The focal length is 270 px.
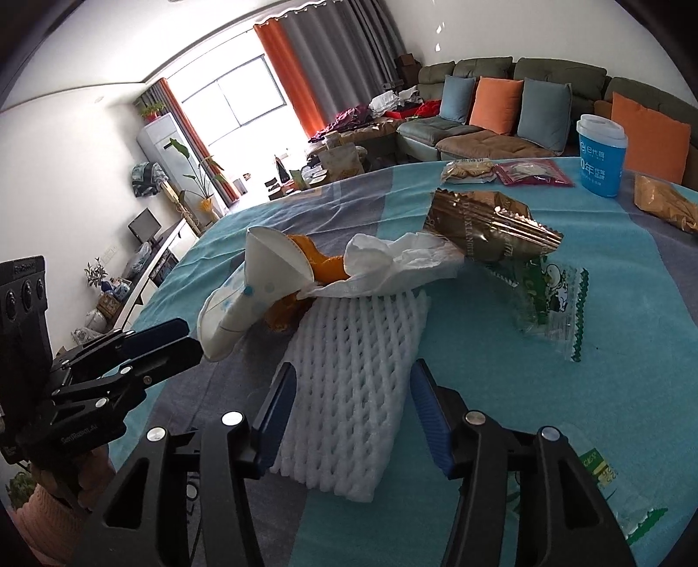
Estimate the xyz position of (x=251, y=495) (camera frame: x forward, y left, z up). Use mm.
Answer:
(111, 54, -105)

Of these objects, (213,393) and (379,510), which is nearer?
(379,510)

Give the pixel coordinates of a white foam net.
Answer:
[349, 393]

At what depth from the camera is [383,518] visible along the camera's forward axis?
8.8 cm

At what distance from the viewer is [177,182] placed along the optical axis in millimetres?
2585

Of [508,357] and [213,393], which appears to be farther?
[213,393]

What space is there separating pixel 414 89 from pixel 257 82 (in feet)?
7.393

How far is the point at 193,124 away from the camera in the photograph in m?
2.585

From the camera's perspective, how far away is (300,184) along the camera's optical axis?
112.7 cm

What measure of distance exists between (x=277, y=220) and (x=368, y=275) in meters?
0.224

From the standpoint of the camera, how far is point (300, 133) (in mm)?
3239

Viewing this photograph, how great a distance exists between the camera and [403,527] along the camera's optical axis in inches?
3.25

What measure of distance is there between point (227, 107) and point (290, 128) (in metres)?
1.057

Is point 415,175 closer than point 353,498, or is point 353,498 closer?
point 353,498

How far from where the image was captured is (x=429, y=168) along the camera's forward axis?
28.9 centimetres

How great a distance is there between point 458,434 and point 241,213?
1.510ft

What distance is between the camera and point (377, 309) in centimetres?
15.9

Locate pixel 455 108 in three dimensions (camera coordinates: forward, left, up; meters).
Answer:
(1.539, -0.792, 1.483)
